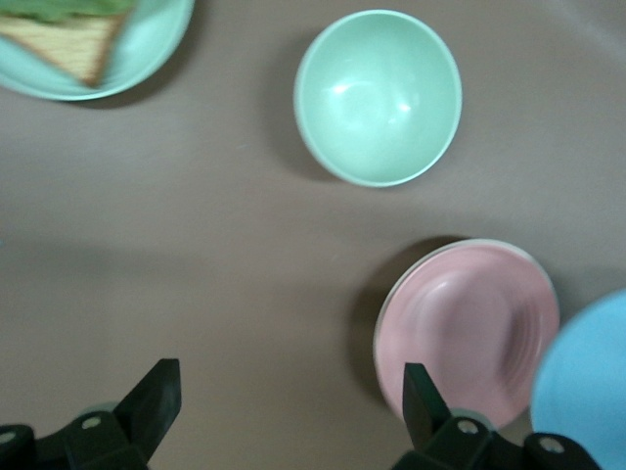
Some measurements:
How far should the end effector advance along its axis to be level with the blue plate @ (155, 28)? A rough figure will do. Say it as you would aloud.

One hundred sixty-six millimetres

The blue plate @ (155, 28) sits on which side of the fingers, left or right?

Left

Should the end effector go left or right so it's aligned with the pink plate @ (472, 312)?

Right

